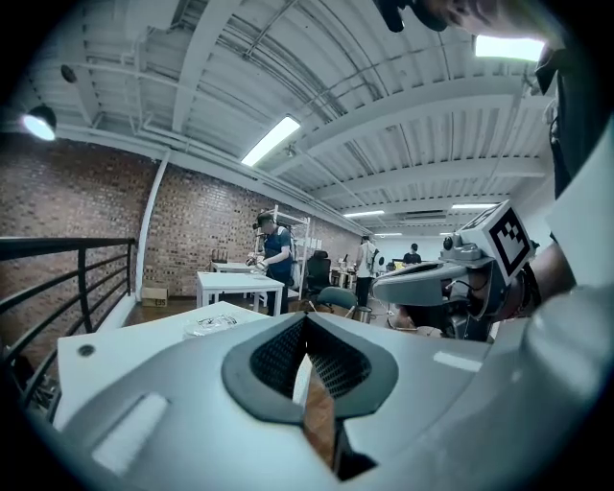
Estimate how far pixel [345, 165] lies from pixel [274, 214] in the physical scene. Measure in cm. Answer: 179cm
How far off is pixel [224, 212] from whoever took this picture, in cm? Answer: 268cm
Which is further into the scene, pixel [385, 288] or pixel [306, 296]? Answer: pixel [306, 296]
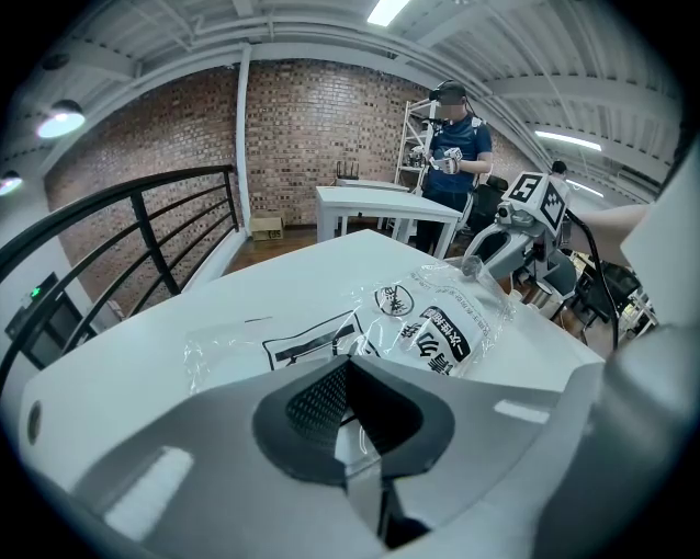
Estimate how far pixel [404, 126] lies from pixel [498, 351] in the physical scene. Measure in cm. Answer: 289cm
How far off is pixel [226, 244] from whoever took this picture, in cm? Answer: 169cm
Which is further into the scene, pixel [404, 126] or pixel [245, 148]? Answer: pixel [404, 126]
